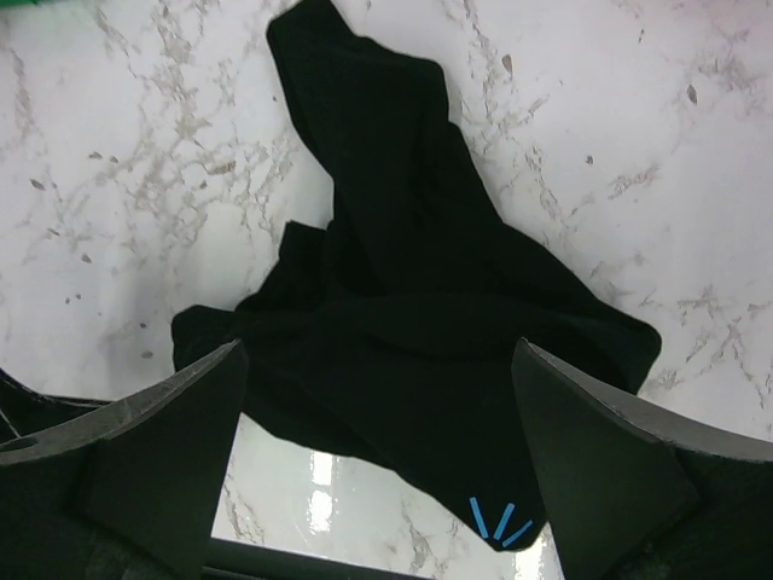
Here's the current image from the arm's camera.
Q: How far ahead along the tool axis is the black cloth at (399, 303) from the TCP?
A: 9.0 centimetres.
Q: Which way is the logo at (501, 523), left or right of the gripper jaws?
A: Right.
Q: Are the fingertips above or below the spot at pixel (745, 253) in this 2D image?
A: Below.
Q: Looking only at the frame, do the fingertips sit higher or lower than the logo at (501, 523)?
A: Higher.
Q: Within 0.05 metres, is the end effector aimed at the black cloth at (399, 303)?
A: No.
